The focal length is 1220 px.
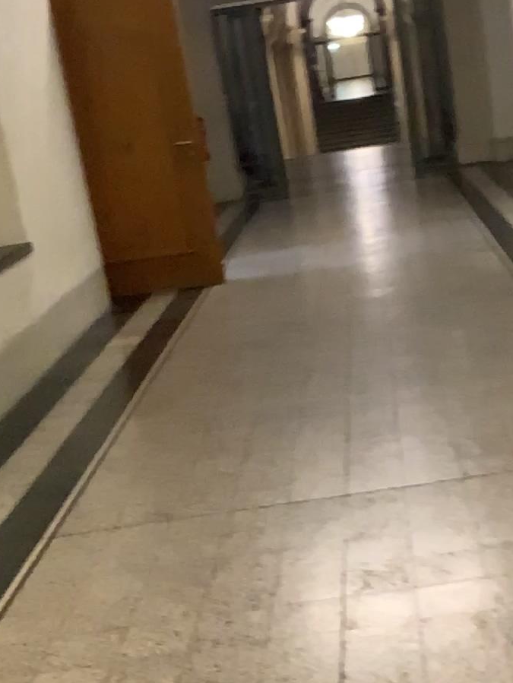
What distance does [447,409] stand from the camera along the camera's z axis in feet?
15.7

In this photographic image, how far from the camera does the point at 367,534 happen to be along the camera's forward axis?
370 cm

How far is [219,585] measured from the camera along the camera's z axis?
3.52 meters

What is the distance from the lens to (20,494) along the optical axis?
185 inches
